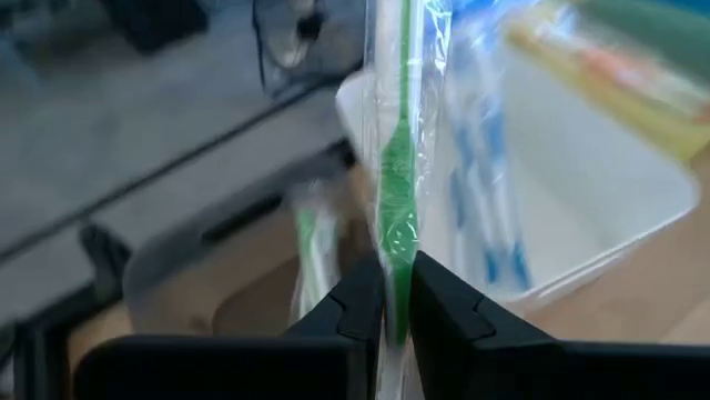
- Say the depth of the spot at x=59, y=169.
[1] 1703 mm
[2] 3614 mm
- [1] 1703 mm
- What distance is there between the wrapped green toothbrush @ x=396, y=167 and the spot at x=587, y=75?
[1] 516 mm
[2] 289 mm
- [2] 289 mm
- Given 4000 mm, is the spot at x=124, y=99 nearer the camera than that?
[1] No
[2] Yes
- [2] Yes
- Guess how far the spot at x=587, y=75 is from the lens.
[1] 515 mm
[2] 297 mm
- [2] 297 mm
